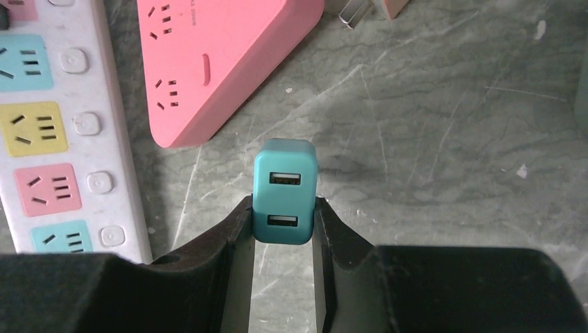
Query: What is the depth gap between the gripper fingertips and the socket at <46, 183>, along the approach direction only? No need to be exact. Reply in plain English.
Result: 39 mm forward.
Query: The yellow outlet at <33, 132> vs the plug at <286, 164>, closer to tool tip? Reply in plain English.
Result: I'd say the plug.
Query: Which way should I jog the tool to line it up with the socket at <46, 183>, left or right? Reply in plain English.
Result: The socket at <46, 183>? left.
